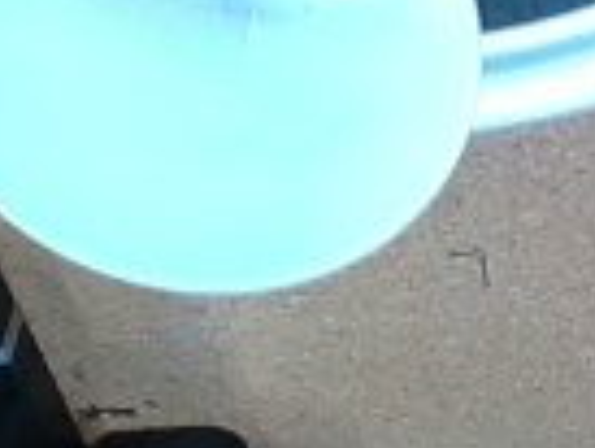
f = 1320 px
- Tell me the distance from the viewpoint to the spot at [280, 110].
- 21.7 cm
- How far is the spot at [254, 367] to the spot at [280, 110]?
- 38.7 cm
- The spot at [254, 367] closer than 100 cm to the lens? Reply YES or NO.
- YES
